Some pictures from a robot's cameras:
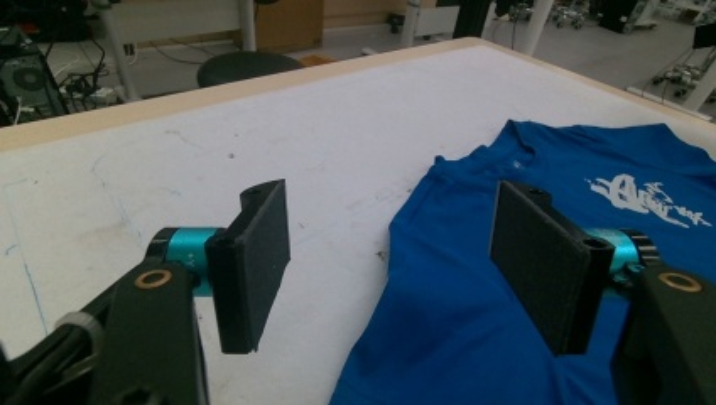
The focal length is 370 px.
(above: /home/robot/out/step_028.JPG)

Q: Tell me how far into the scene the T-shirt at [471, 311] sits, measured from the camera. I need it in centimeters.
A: 20.7
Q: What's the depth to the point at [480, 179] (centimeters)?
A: 30.6
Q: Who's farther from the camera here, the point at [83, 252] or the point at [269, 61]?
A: point at [269, 61]
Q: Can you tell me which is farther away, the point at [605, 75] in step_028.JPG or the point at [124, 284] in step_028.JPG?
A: point at [605, 75] in step_028.JPG
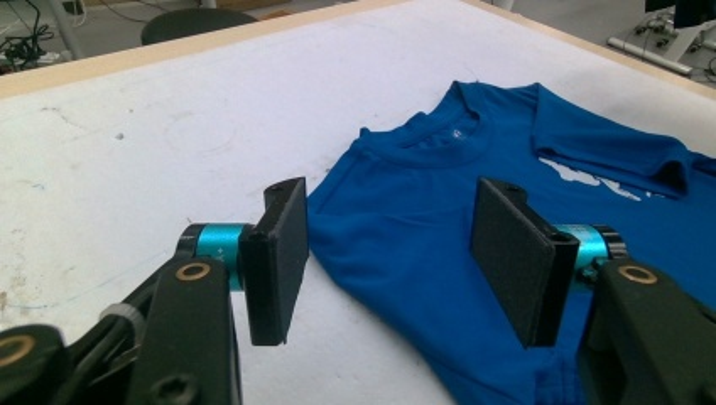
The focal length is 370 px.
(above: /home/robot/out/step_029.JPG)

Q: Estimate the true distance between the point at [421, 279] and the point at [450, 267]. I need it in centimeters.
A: 2.1
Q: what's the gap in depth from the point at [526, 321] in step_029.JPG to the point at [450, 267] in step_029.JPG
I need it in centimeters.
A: 12.6
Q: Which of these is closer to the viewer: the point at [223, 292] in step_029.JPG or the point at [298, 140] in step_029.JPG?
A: point at [223, 292] in step_029.JPG
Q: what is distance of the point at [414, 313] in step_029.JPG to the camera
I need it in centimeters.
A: 18.1
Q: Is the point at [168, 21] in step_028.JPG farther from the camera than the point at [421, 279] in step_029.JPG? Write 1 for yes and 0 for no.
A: 1
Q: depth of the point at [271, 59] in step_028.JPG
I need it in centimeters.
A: 109.3
